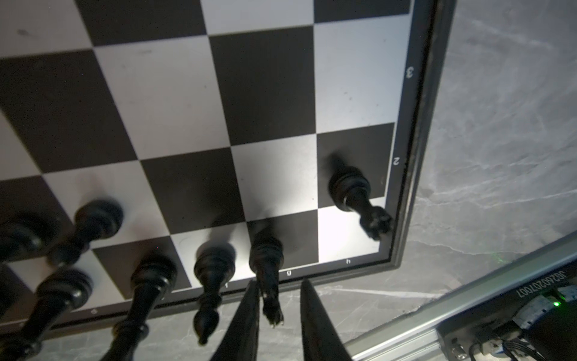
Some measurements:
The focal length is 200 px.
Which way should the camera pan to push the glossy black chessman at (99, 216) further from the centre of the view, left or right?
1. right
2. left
1.

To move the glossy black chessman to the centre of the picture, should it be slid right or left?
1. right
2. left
1.

